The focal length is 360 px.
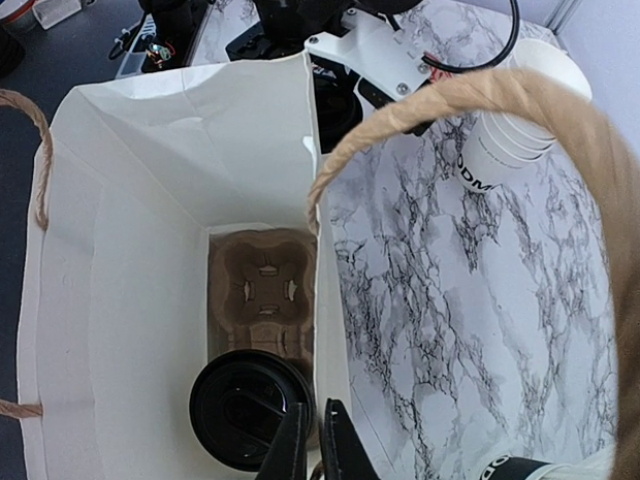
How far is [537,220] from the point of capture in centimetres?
42.3

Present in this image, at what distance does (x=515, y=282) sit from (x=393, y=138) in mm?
240

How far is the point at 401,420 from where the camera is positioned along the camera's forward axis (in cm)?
33.9

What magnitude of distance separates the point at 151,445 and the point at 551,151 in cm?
61.0

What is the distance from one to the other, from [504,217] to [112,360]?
17.58 inches

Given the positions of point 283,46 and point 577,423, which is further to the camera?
point 577,423

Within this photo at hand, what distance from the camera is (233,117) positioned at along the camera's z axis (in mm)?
185

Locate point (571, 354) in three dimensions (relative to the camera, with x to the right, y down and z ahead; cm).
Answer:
(32.9, 14.9, 36.9)

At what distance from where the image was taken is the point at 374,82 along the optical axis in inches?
7.79

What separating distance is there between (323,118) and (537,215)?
333mm

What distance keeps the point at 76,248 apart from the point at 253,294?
0.206m

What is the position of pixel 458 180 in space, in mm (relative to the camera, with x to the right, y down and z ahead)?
(179, -77, 432)

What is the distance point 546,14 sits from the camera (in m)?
0.585

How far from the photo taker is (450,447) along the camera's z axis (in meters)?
0.330

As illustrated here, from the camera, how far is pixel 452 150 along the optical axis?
445 millimetres

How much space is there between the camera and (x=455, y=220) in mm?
413

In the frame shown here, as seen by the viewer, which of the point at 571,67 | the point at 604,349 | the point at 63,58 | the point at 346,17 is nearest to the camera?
the point at 346,17

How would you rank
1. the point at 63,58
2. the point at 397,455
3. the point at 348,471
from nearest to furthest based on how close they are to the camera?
the point at 348,471
the point at 397,455
the point at 63,58

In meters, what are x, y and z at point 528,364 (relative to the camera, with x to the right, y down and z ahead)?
(0.252, 0.151, 0.363)

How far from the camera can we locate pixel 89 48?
47.8 centimetres

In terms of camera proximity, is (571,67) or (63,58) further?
(63,58)

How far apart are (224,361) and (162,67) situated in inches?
17.37

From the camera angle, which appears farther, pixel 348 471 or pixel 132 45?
pixel 132 45
